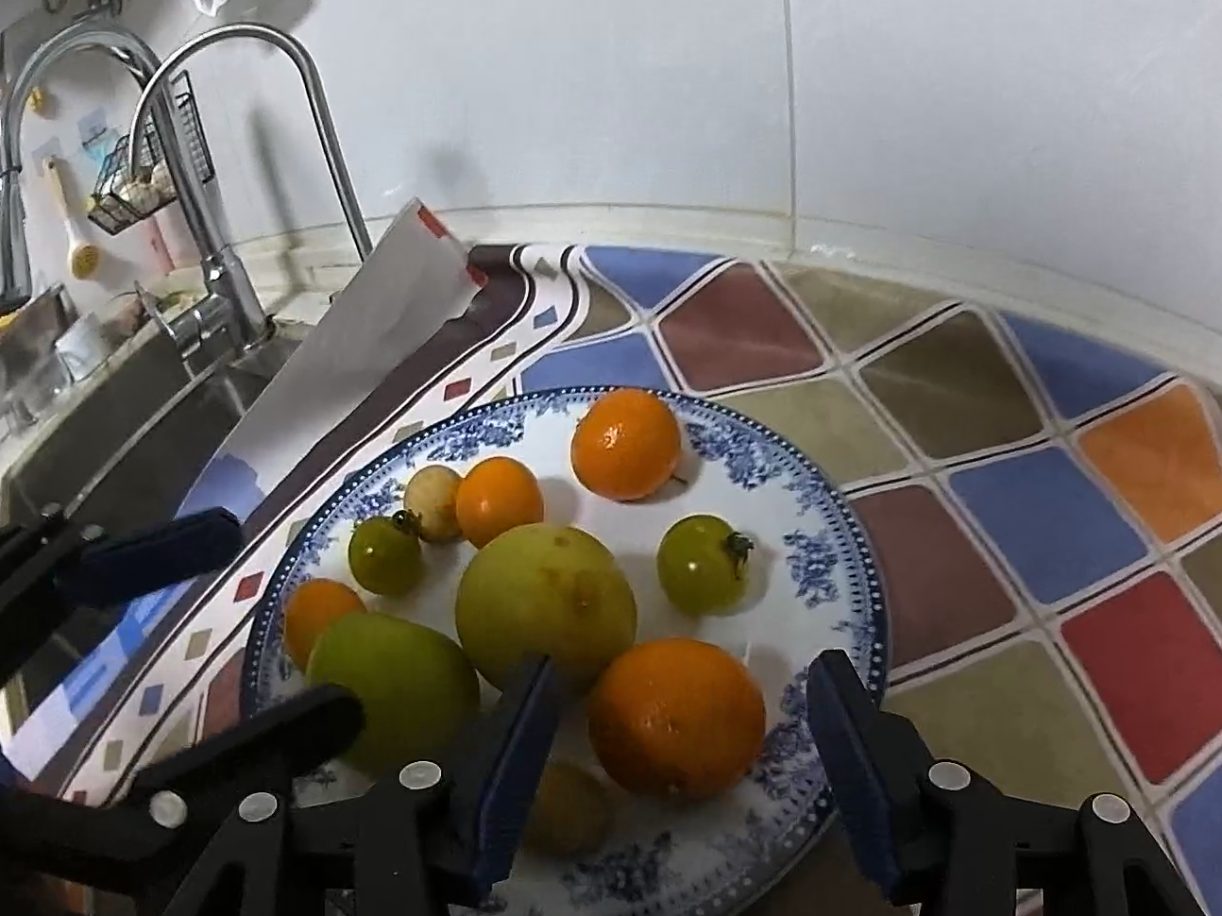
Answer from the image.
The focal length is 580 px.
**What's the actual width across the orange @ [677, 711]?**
about 40 millimetres

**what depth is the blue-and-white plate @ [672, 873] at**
about 118 millimetres

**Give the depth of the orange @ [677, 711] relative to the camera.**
about 120 millimetres

